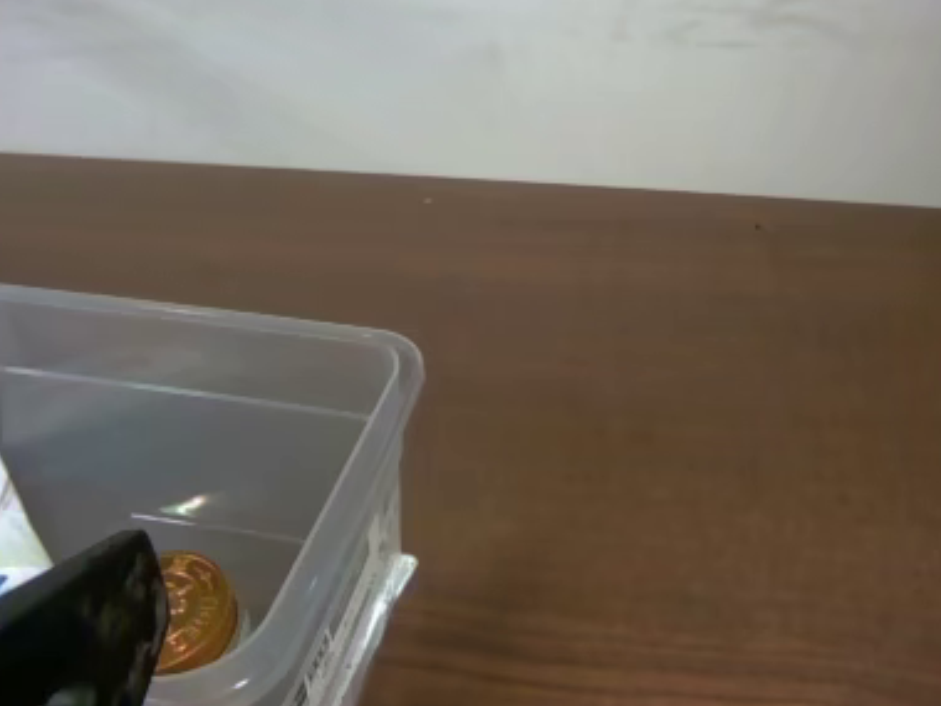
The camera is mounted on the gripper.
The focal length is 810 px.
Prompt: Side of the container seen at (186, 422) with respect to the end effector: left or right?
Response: left

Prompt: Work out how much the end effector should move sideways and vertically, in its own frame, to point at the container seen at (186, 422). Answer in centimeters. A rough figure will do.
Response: 13 to the left, 9 down

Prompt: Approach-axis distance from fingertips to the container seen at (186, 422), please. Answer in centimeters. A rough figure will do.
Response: 17

